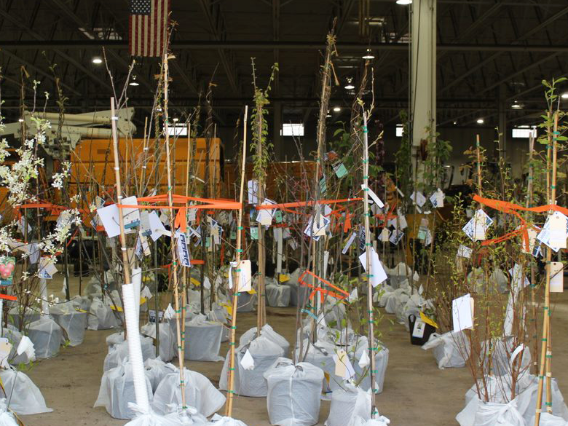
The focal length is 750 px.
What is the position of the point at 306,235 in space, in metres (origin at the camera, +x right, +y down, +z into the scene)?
(0.15, 0.15, 4.89)

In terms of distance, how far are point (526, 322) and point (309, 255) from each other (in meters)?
1.33

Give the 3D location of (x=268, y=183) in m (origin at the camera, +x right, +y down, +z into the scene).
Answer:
(-0.24, -0.45, 11.33)

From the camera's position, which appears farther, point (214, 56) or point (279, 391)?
point (214, 56)

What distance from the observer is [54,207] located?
607cm

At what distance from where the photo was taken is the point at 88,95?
77.1 ft

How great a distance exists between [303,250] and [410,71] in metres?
7.30

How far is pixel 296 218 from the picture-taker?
5869 millimetres

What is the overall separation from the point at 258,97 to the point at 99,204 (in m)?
1.24

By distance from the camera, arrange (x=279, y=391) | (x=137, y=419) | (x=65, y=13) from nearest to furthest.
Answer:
(x=137, y=419) → (x=279, y=391) → (x=65, y=13)

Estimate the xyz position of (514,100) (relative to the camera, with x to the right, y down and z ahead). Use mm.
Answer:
(7647, -3745, 24932)

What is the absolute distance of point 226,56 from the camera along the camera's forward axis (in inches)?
753

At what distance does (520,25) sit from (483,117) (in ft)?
34.6

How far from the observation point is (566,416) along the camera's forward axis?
3675 mm

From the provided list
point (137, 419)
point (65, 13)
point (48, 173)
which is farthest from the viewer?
point (65, 13)

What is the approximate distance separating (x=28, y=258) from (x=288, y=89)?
2054 cm

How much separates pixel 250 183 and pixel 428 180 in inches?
150

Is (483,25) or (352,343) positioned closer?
(352,343)

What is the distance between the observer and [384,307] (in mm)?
8156

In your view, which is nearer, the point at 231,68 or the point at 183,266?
the point at 183,266

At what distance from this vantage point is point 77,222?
16.1 feet

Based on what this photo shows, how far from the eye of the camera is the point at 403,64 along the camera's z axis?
70.2ft

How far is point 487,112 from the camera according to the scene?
28356mm
